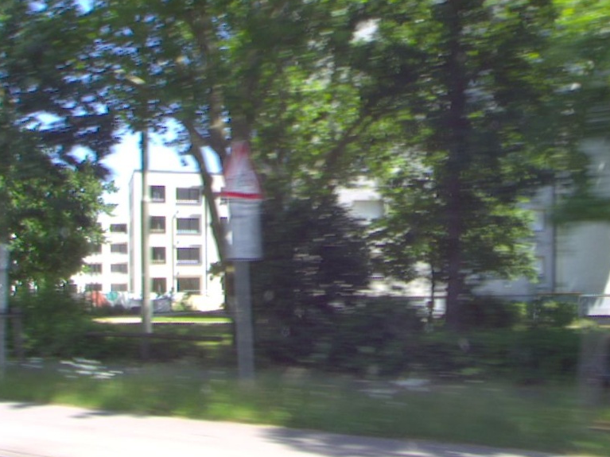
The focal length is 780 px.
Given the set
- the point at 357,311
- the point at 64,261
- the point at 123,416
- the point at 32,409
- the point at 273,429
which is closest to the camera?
the point at 273,429

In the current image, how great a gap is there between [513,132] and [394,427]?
297 inches

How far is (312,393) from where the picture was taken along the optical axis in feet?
30.8

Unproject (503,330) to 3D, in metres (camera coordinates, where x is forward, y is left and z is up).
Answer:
(14.79, -3.84, -1.89)

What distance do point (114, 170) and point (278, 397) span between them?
19.3 ft

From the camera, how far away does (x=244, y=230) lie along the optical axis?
10.3m

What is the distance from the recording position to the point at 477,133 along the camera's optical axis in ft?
39.5

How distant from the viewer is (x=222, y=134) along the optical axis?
17811 mm

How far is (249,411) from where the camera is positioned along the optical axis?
9.11m

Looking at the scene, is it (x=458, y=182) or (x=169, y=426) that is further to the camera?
(x=458, y=182)

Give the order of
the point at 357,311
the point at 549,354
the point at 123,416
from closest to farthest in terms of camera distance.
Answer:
the point at 123,416 < the point at 549,354 < the point at 357,311

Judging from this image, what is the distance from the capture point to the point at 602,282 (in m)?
45.8

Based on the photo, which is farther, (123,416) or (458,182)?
(458,182)

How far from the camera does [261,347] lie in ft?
47.9

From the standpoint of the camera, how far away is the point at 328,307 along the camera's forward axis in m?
15.2

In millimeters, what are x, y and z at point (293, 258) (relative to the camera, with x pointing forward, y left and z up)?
(14425, 182, -547)

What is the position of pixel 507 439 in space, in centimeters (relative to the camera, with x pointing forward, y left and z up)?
(737, -197, -197)

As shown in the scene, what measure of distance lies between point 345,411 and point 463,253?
5.84 m

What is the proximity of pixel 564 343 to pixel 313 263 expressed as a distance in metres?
4.64

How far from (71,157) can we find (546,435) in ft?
29.9

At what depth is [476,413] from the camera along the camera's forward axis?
773 cm

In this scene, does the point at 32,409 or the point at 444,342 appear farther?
the point at 444,342

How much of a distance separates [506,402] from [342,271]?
714cm
